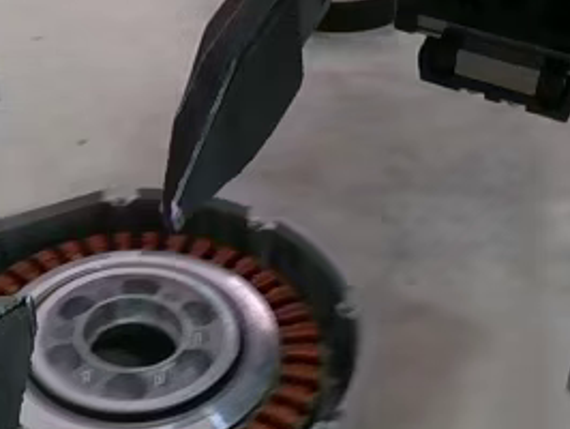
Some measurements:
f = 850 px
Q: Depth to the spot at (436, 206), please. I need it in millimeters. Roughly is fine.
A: 253mm.
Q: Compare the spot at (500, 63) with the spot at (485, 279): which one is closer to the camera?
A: The spot at (500, 63).
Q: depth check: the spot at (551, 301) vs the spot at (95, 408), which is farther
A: The spot at (551, 301).
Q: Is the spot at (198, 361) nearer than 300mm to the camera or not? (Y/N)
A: Y.
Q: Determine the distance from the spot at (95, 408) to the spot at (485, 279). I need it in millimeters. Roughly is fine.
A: 119mm.
